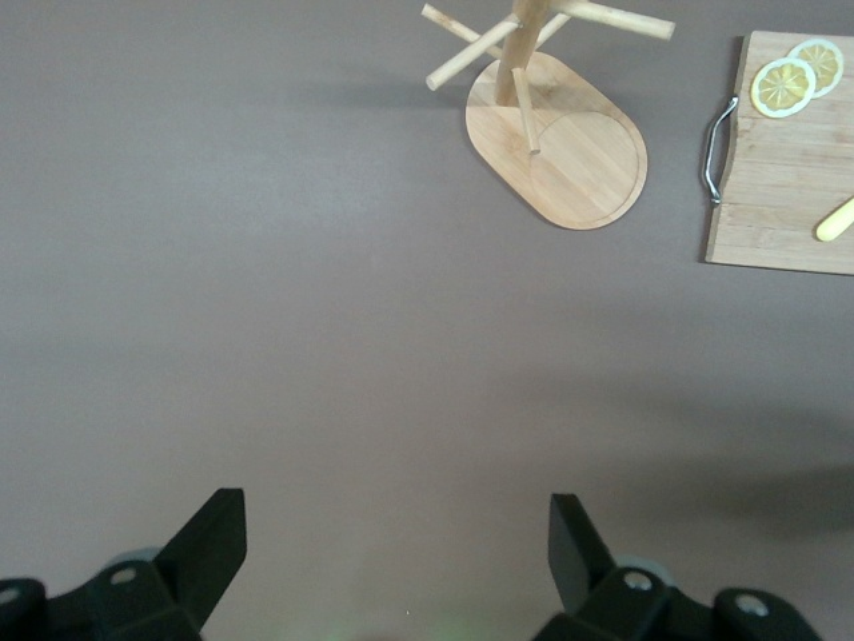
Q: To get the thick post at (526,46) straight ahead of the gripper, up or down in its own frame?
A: You'd move up.
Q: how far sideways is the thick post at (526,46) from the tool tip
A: Should be 0.083 m to the right.
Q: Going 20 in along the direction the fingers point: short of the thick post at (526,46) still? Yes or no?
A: No.
